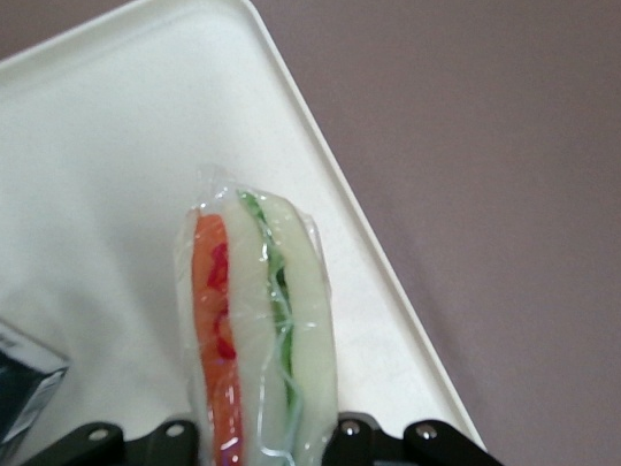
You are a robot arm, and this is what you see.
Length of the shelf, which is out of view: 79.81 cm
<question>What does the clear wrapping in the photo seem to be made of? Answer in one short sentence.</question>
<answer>It seems to be made of thin, clear plastic.</answer>
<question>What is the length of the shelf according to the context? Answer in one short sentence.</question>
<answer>The shelf is 79.81 cm long.</answer>
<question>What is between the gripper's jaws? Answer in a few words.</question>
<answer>A plastic-wrapped sandwich</answer>
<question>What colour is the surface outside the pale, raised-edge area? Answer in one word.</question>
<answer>Brownish</answer>
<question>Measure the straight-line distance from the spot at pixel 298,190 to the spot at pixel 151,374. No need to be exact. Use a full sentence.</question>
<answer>The direct distance between the spot at pixel 298,190 and the spot at pixel 151,374 works out to 12cm.</answer>
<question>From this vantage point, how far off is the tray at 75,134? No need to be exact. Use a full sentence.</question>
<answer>The distance from the camera to the tray at 75,134 comes out to 22cm.</answer>
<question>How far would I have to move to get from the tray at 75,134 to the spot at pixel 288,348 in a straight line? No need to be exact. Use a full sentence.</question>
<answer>From the tray at 75,134 to the spot at pixel 288,348 it is 17cm.</answer>
